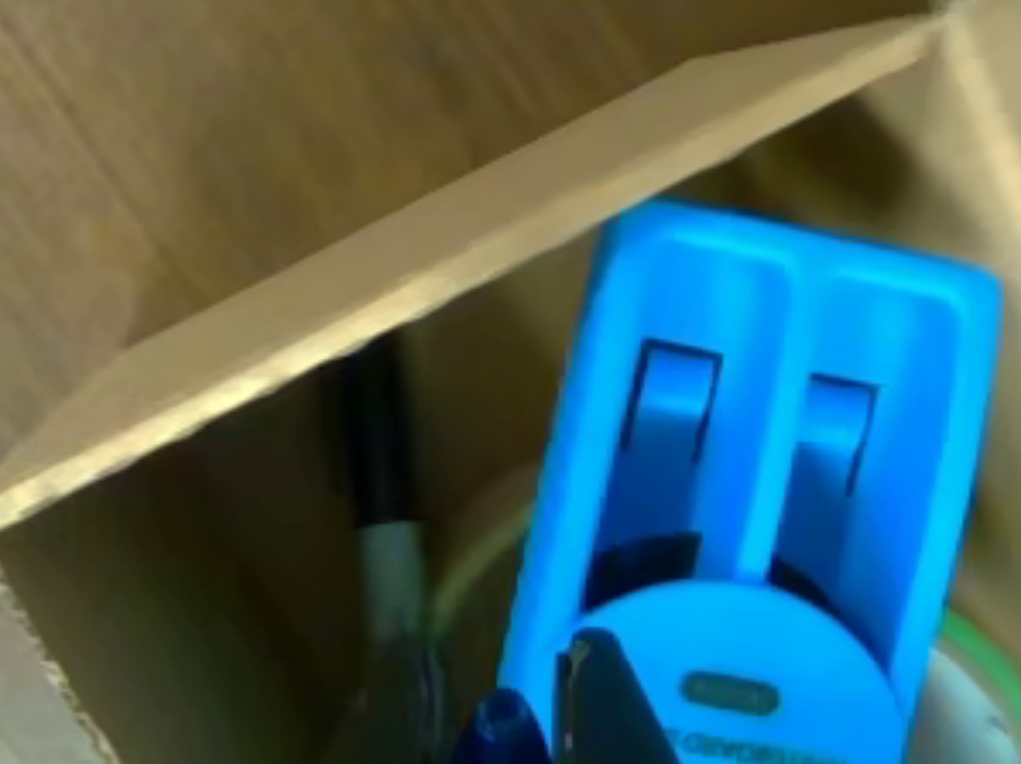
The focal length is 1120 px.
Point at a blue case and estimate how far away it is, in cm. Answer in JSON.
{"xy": [758, 474], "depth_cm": 14.1}
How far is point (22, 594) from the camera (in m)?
0.131
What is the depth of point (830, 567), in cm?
14.8
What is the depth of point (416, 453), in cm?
23.5
